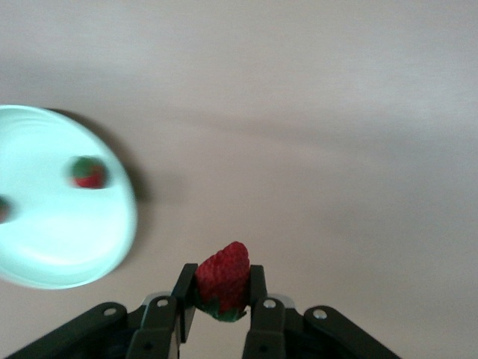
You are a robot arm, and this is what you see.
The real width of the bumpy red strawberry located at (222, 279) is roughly 0.026 m.
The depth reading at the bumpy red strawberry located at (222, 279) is 0.136 m.
